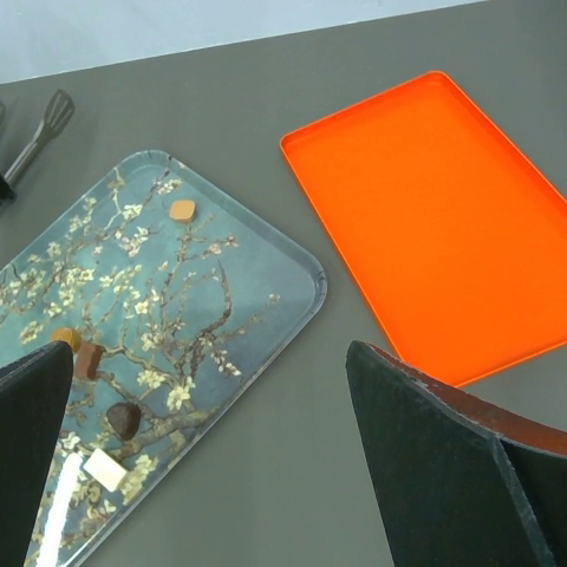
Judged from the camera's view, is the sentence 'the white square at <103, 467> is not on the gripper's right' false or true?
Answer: true
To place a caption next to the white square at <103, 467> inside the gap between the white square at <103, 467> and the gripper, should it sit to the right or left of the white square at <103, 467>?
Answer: right
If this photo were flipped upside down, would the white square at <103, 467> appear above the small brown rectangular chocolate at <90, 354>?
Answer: yes
